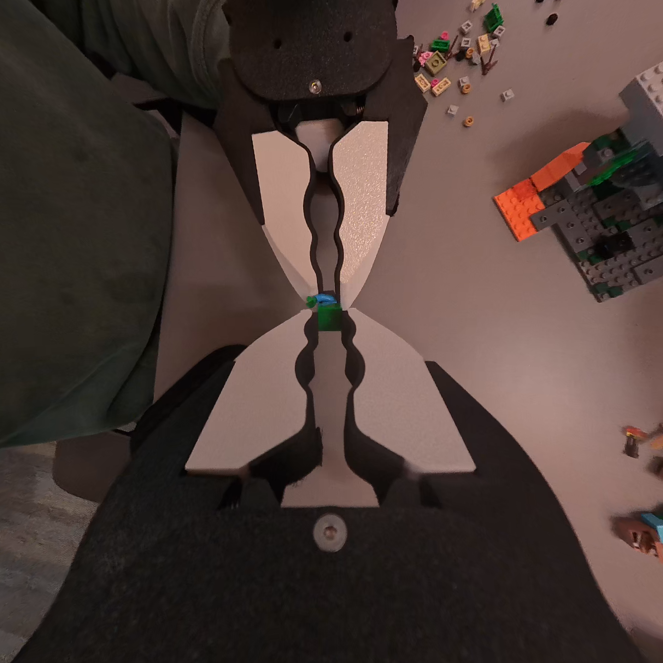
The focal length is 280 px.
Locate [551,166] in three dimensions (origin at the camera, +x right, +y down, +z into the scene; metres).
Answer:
(0.189, -0.142, 0.247)

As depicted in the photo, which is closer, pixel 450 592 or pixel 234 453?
pixel 450 592

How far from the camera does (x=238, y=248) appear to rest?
314 millimetres

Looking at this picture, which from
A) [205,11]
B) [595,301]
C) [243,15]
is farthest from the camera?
[595,301]

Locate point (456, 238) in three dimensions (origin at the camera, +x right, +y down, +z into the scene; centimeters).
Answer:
(12.1, -9.0, 27.6)

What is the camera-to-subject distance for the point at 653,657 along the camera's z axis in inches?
9.26

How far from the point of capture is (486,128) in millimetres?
276

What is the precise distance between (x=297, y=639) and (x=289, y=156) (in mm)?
160

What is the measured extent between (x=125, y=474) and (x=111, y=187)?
0.967 ft

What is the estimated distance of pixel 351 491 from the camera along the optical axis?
28.2cm

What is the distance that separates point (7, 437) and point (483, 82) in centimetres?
53.3

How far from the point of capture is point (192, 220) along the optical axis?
0.325 meters

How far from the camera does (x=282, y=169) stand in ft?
0.454

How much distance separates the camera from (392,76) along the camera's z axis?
0.419 feet

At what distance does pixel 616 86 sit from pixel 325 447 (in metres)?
0.430

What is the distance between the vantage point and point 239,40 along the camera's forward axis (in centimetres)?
12.4

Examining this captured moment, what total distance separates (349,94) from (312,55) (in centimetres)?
2.2

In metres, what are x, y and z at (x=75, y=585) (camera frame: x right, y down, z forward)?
(-0.042, 0.042, 0.046)

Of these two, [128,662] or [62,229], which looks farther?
[62,229]

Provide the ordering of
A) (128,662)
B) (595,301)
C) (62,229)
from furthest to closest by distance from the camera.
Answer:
1. (595,301)
2. (62,229)
3. (128,662)

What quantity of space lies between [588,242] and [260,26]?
0.292 meters

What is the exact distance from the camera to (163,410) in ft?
0.979

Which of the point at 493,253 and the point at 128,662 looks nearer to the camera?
the point at 128,662
